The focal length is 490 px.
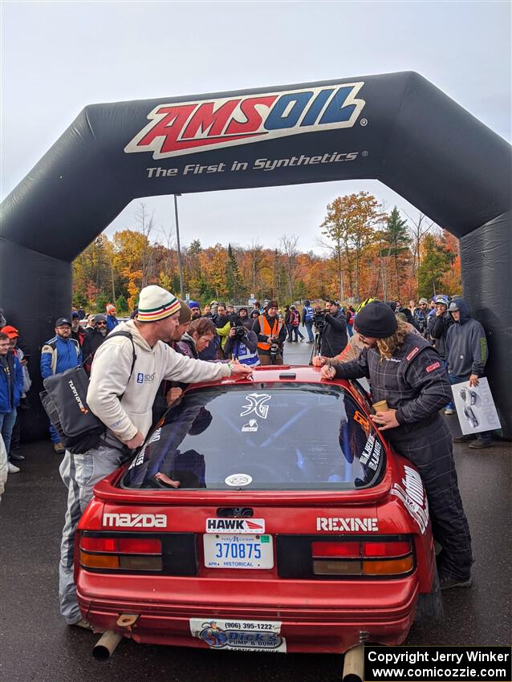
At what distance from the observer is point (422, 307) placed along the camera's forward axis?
55.9 ft

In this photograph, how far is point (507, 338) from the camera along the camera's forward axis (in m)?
6.18

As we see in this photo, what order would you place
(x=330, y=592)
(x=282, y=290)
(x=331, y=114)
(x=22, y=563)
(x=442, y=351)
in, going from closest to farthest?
(x=330, y=592) < (x=22, y=563) < (x=331, y=114) < (x=442, y=351) < (x=282, y=290)

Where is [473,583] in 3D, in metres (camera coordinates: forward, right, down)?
(3.23, 1.43, 1.59)

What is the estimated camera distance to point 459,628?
2.77 metres

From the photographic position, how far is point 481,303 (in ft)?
21.4

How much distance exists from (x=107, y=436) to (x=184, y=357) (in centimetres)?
70

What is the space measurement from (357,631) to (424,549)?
0.48 meters

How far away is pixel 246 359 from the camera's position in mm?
7633

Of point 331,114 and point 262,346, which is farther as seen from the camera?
point 262,346

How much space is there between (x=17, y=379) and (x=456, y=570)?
204 inches

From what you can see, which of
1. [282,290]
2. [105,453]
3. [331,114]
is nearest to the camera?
[105,453]

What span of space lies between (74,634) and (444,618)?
214 cm

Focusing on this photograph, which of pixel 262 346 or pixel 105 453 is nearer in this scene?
pixel 105 453

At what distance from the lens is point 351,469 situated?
235cm

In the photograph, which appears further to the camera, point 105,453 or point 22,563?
point 22,563

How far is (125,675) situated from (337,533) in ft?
4.55

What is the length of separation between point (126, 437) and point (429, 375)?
5.85ft

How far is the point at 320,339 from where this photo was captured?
9.45 m

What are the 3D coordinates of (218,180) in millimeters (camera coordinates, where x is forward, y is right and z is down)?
(6730, -510, -2186)

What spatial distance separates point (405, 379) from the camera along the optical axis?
301 centimetres

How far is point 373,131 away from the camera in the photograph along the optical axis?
611cm

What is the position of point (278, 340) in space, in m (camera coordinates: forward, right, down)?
(10.31, 0.48, -0.01)
